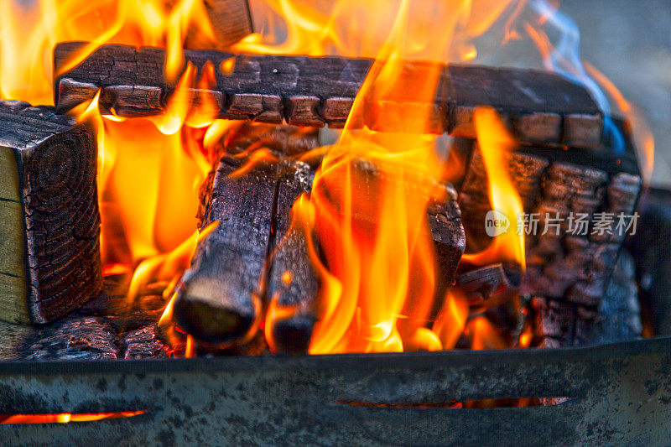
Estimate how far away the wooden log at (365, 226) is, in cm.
95.6
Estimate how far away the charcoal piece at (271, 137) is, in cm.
99.8
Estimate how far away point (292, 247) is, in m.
0.909
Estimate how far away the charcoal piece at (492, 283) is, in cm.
98.7
